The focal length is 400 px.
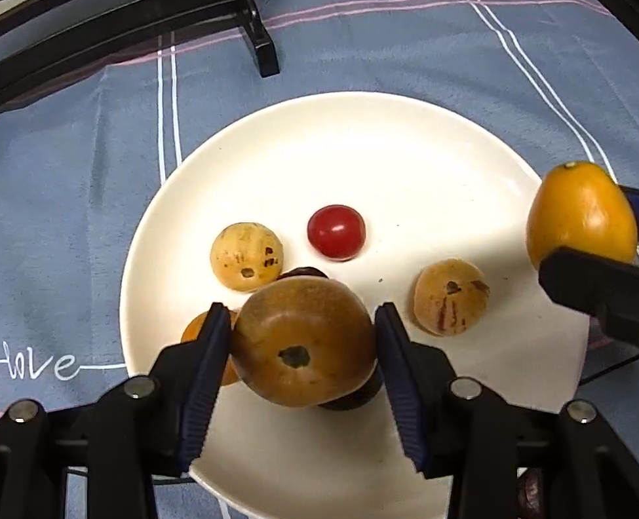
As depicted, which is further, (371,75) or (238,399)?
(371,75)

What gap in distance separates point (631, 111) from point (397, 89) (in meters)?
0.227

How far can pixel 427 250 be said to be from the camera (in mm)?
231

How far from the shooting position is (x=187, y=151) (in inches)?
10.77

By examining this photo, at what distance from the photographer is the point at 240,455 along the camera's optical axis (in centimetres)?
18.1

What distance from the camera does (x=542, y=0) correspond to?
1.058 ft

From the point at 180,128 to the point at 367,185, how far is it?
0.151 metres

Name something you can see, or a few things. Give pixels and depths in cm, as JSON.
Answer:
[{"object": "red cherry-like fruit", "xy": [335, 232], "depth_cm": 21.2}, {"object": "round white plate", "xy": [432, 134], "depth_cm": 24.2}, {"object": "dark stem pit", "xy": [301, 350], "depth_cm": 11.4}]

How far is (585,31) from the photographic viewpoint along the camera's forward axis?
0.305 m

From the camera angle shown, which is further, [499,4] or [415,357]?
[499,4]

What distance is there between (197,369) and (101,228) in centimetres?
20.3

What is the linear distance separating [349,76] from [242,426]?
0.851 feet

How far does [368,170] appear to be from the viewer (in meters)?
0.248

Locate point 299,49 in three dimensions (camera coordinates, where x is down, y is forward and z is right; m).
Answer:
(-0.179, 0.311, -0.016)

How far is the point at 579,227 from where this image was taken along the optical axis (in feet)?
0.307

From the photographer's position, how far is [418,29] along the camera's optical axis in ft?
1.005

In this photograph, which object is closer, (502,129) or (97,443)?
(97,443)

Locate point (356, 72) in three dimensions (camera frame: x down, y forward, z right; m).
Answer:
(-0.148, 0.295, 0.031)
